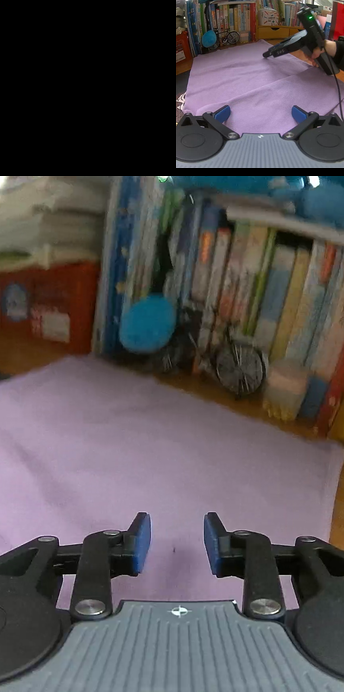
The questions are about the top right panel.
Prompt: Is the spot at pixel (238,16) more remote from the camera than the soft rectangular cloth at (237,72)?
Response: yes

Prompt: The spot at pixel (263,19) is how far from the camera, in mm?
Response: 452

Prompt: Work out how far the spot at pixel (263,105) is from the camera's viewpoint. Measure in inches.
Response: 6

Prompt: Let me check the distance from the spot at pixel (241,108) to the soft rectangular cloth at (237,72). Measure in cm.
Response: 12

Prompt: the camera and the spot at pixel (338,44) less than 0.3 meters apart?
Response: yes

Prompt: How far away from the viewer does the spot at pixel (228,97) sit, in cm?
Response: 18

